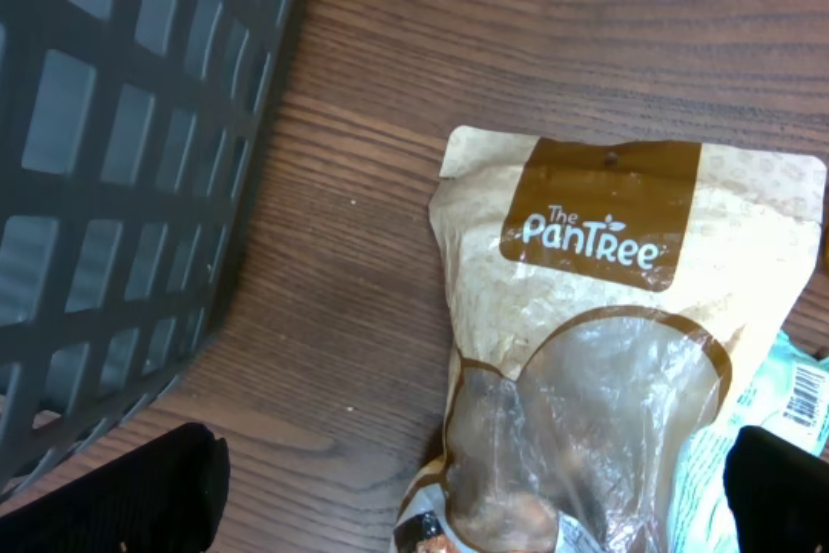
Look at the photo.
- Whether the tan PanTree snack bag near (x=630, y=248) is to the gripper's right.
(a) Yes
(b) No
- a
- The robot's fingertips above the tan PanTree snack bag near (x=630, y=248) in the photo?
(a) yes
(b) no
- b
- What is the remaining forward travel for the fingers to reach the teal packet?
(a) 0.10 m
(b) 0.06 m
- a
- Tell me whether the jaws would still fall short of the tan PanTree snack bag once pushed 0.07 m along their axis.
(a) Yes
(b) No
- a
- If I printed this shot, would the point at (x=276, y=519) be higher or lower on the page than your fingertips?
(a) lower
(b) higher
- a
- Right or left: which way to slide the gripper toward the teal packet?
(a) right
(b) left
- a
